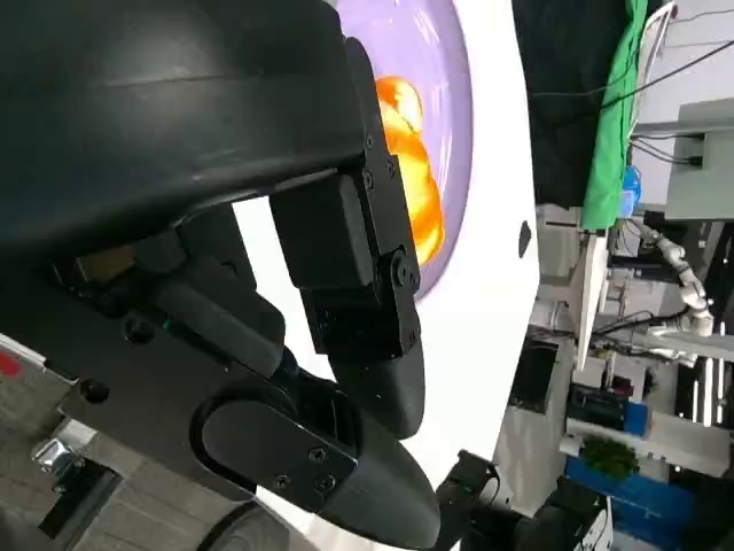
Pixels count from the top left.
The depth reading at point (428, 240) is 27.8cm.
